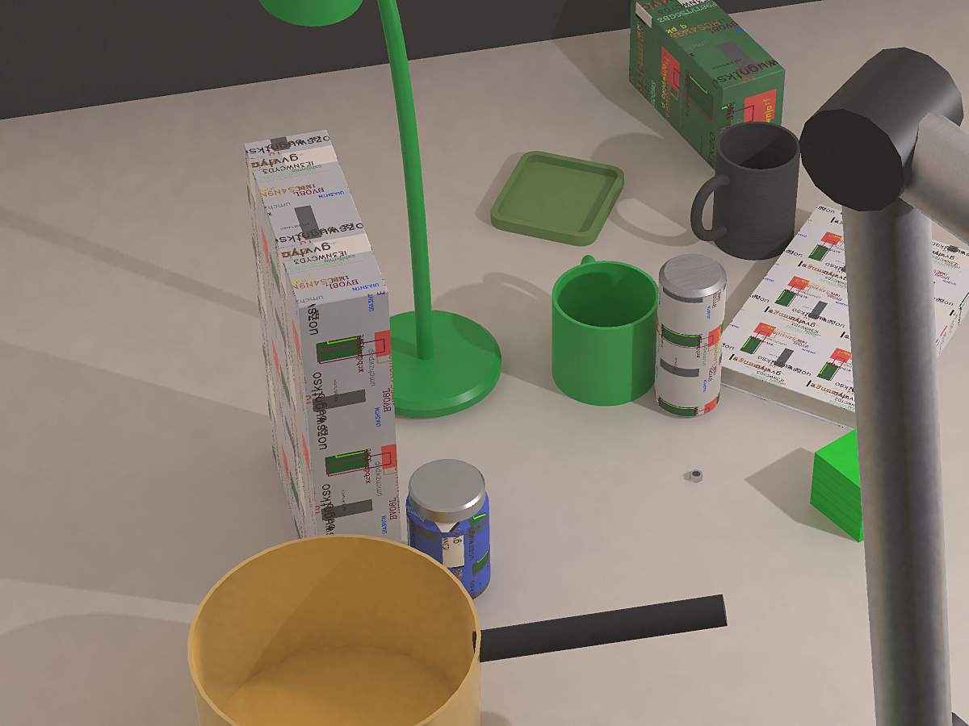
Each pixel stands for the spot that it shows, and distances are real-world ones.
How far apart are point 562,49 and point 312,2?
0.529m

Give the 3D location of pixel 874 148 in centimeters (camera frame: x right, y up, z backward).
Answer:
(20.5, 11.2, -134.9)

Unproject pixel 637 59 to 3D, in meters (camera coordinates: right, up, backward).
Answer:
(0.143, 0.284, -2.403)

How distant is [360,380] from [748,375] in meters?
0.435

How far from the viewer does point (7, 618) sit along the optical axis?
75.88 inches

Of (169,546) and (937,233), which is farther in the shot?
(937,233)

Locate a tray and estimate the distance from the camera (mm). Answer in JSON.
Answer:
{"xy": [557, 198], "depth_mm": 2297}

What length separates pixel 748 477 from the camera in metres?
2.029

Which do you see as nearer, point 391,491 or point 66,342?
point 391,491

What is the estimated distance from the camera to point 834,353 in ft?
6.910

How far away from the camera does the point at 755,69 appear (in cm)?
228.3

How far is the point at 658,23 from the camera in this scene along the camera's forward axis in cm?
234.0

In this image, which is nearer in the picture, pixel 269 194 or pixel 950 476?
pixel 269 194

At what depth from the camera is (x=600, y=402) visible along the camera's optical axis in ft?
6.861

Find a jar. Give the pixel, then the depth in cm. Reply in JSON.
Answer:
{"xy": [451, 519], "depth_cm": 186.6}

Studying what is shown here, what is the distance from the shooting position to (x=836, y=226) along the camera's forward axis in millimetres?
2232

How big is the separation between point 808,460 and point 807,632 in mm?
186

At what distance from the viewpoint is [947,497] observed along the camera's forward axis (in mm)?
2008

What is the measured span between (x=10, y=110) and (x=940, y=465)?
1.176 metres
